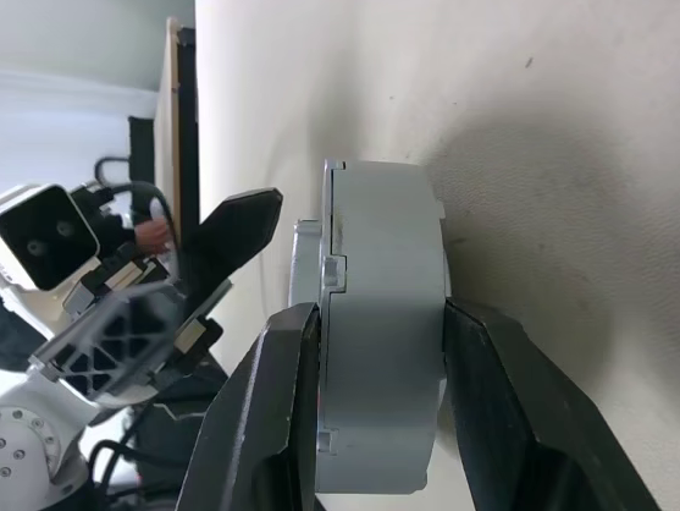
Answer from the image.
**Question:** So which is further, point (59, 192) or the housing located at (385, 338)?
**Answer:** Point (59, 192)

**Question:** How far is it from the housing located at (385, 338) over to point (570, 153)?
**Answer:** 2.1 in

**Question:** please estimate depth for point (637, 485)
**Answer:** 2.3 in

